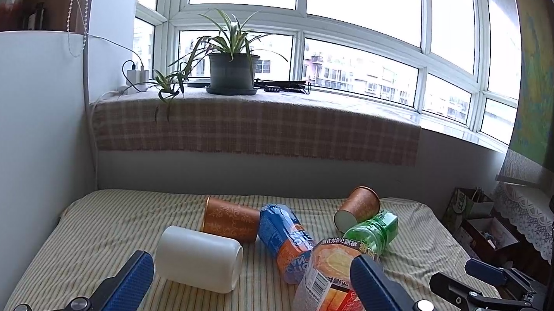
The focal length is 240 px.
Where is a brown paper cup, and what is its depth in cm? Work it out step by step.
Pixel: (226, 219)
Edge pixels: (204, 213), (258, 228)
Size in the image = √((258 - 204)² + (228 - 213)²) = 56 px
Physical size ≈ 8.3 cm
Depth = focal length × physical size / size in the image = 240 × 8.3 / 56 = 35.6 cm
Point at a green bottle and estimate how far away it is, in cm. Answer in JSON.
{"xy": [379, 231], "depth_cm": 32.3}
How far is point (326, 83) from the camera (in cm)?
123.3
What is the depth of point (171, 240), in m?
0.273
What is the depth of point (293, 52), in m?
1.139
